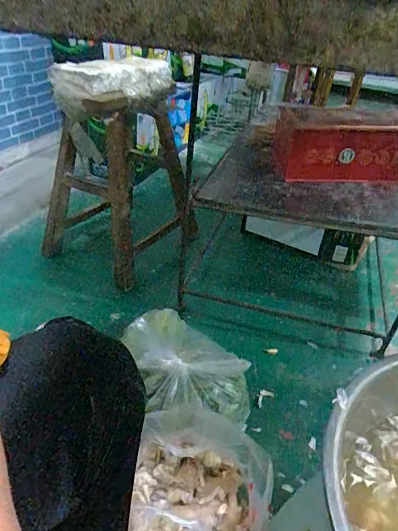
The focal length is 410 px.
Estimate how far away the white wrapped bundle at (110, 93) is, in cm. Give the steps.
Endpoints: (52, 93), (174, 83)
Real span ~ 27.9 cm
Span in the image = sqrt((174 - 52)**2 + (93 - 83)**2) = 122 px
Distance = focal length * real span / span in the image = 410 * 27.9 / 122 = 93.8 cm
